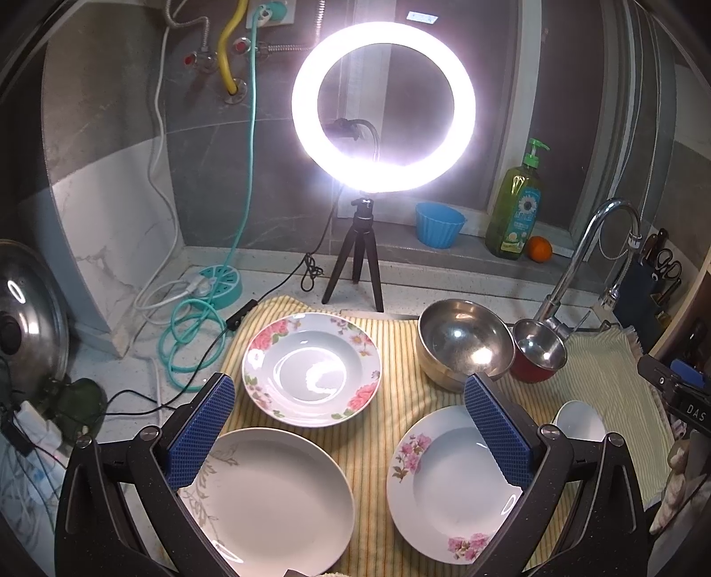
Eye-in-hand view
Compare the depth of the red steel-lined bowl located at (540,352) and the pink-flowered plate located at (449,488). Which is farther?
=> the red steel-lined bowl
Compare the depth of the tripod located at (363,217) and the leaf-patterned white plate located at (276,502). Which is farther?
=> the tripod
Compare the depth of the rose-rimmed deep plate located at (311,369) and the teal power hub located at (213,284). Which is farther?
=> the teal power hub
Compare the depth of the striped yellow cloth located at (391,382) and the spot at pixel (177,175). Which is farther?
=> the spot at pixel (177,175)
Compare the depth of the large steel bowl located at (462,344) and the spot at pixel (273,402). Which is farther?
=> the large steel bowl located at (462,344)
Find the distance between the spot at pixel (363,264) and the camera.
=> about 22.0 inches
